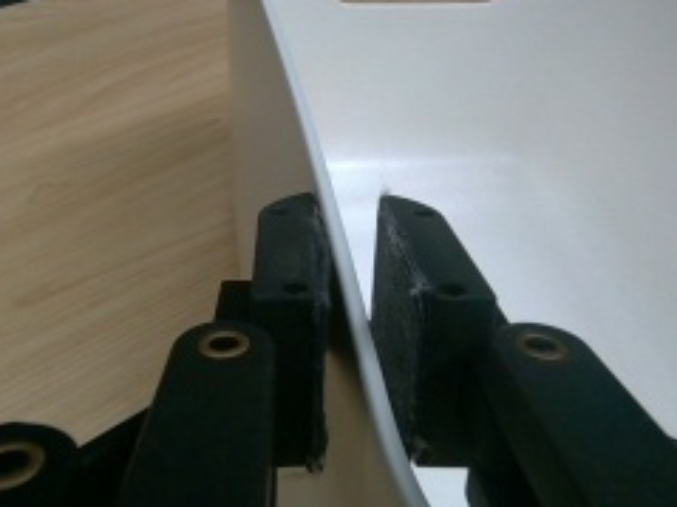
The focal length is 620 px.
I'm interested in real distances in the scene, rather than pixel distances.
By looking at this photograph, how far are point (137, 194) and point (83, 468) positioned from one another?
0.250 meters

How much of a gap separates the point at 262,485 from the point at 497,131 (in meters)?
0.291

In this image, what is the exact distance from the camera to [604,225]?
28.7 cm

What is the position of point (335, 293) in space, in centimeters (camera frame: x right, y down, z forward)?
(-0.1, 0.6, 9.0)

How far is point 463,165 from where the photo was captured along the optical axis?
1.046 feet

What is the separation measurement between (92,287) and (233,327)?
201mm

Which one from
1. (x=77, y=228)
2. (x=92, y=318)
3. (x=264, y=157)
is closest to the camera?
(x=264, y=157)

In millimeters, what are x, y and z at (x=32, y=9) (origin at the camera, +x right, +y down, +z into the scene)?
(-210, -168, 398)

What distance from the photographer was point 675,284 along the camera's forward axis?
0.258m

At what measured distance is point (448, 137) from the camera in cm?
31.6

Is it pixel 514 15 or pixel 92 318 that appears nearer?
pixel 92 318

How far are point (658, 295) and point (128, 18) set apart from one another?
0.357 m

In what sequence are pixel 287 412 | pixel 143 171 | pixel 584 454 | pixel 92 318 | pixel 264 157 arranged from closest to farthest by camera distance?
pixel 584 454
pixel 287 412
pixel 264 157
pixel 92 318
pixel 143 171

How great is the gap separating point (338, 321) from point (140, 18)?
0.386 meters

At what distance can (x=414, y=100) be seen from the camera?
30.2 cm

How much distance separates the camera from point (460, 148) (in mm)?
319

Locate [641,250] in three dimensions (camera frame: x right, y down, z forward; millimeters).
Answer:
(128, -1, 271)

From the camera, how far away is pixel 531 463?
0.063 m

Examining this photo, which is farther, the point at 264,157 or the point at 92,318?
the point at 92,318

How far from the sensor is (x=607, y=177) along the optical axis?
287mm

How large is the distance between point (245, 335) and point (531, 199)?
0.853 ft

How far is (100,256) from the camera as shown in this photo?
0.264 m

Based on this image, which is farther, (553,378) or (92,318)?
(92,318)
